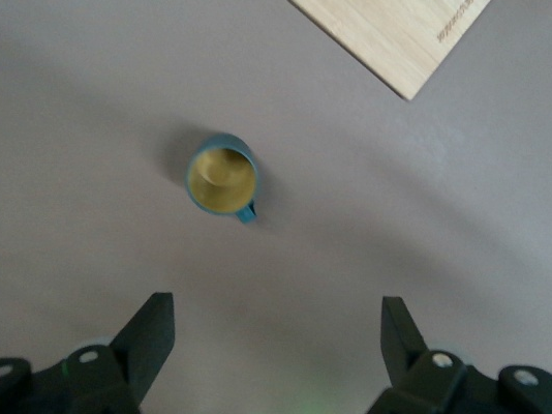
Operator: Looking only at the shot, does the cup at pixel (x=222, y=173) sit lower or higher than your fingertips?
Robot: Higher
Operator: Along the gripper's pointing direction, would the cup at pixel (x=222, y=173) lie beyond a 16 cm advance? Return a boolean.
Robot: True
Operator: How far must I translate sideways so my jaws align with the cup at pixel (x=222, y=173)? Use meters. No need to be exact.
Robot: Left 0.10 m
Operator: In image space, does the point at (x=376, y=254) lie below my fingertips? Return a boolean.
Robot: False
